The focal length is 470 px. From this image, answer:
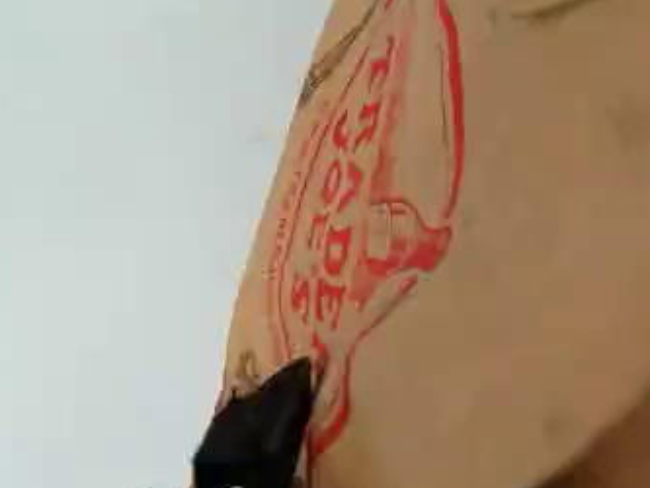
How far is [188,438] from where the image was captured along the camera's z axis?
1.369 ft

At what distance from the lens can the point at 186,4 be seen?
0.360m

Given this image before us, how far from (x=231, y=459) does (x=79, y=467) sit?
1.356 feet

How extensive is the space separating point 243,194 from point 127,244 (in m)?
0.108

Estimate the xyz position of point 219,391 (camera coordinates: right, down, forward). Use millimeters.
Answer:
(-91, 128, 403)

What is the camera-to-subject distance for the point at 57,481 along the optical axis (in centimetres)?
45.5

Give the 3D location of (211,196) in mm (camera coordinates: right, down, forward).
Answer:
(-87, -36, 378)

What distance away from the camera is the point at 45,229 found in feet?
1.355

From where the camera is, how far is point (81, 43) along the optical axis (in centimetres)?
38.1

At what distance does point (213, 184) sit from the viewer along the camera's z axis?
376 mm

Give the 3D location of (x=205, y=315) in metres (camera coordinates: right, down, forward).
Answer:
(-0.098, 0.060, 0.395)

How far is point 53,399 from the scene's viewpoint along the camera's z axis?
0.440 meters

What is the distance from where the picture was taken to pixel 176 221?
0.387 meters

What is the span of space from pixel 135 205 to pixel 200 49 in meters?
0.128

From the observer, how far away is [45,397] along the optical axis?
0.442m
